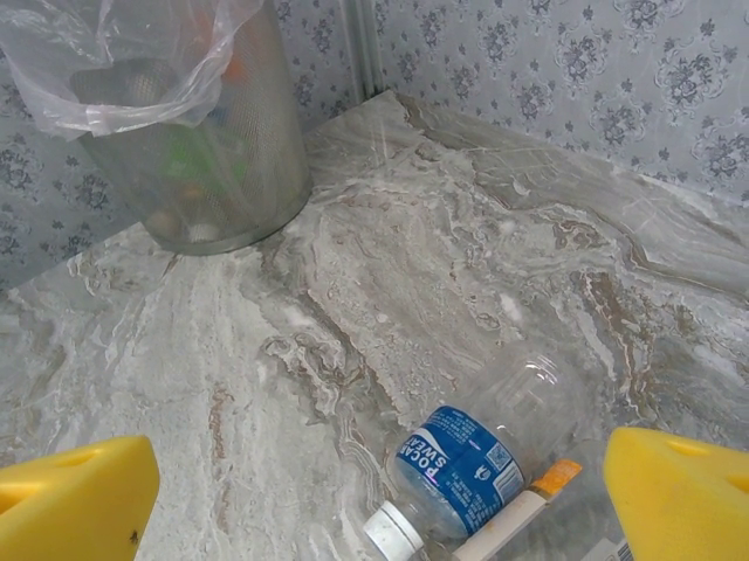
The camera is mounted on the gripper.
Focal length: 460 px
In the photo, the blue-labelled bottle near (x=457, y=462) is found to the right of the gripper.
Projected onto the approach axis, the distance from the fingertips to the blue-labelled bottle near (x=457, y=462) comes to 12 cm.
